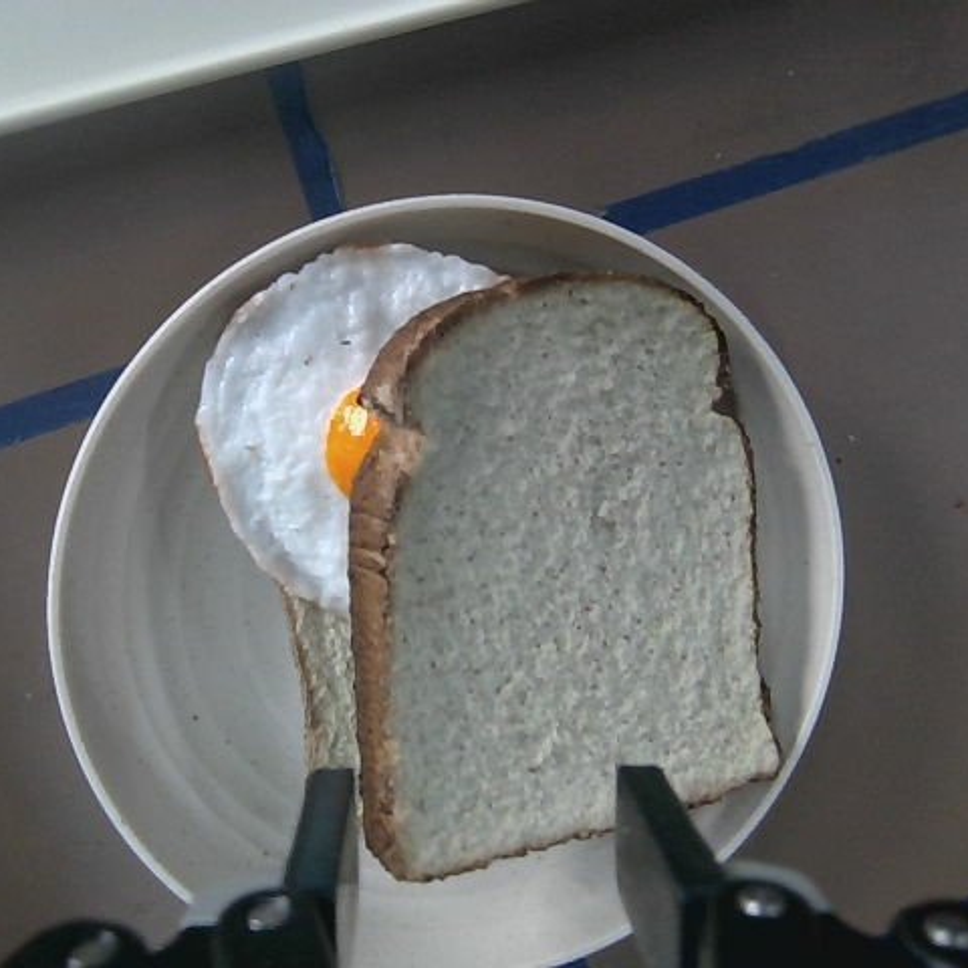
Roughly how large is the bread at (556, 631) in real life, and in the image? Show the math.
Actual size: about 13.1 cm
Edge pixels: (525, 282), (575, 836)
Size in pixels = sqrt((575 - 525)^2 + (836 - 282)^2) = 556 px
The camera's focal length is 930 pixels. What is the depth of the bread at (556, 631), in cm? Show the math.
Distance = focal length * actual size / size in pixels = 930 * 13.1 / 556 = 21.9 cm
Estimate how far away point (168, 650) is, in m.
0.239
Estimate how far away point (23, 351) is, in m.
0.233
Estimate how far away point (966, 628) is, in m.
0.282
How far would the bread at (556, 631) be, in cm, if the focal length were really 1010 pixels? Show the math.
Distance = focal length * actual size / size in pixels = 1010 * 13.1 / 556 = 23.8 cm
